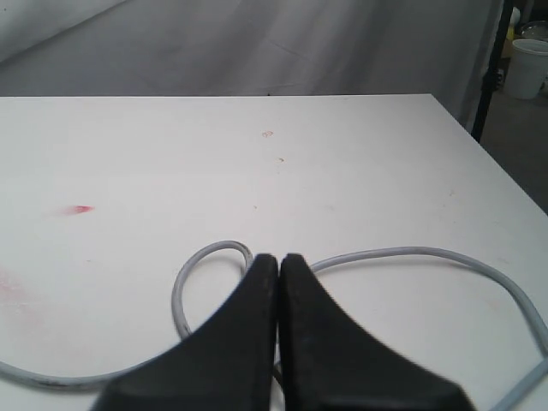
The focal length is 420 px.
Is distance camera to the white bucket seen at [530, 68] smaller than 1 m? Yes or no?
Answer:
No.
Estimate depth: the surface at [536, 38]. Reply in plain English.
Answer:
2.594 m or so.
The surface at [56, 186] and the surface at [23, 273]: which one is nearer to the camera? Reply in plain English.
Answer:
Going with the surface at [23, 273].
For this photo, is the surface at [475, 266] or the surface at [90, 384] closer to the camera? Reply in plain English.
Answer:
It's the surface at [90, 384].
